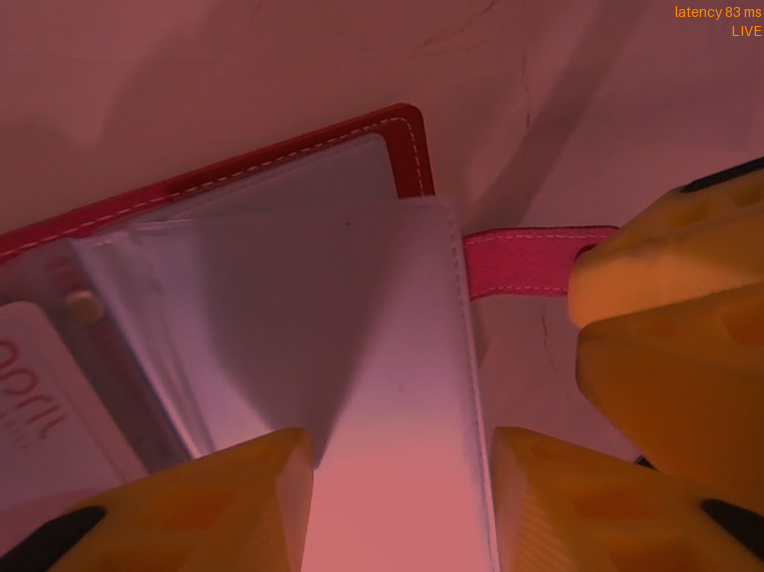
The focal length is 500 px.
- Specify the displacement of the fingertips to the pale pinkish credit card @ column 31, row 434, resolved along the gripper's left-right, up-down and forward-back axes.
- left 0.061 meters / up 0.012 meters / back 0.009 meters
